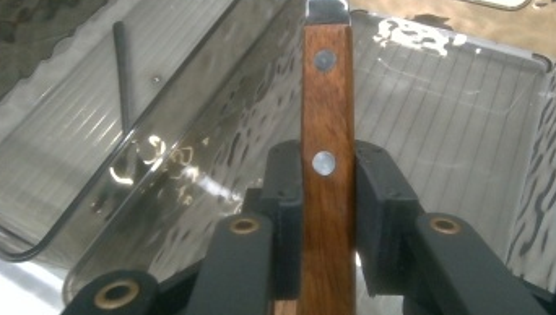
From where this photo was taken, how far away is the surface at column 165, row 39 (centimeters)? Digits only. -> 28.6
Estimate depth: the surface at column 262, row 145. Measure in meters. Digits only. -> 0.218
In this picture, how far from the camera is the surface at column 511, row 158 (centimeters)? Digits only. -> 20.3
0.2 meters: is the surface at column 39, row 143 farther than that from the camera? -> Yes.
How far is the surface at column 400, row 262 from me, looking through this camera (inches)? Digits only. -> 2.9
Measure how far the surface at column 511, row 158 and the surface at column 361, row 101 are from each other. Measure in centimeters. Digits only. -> 9.6
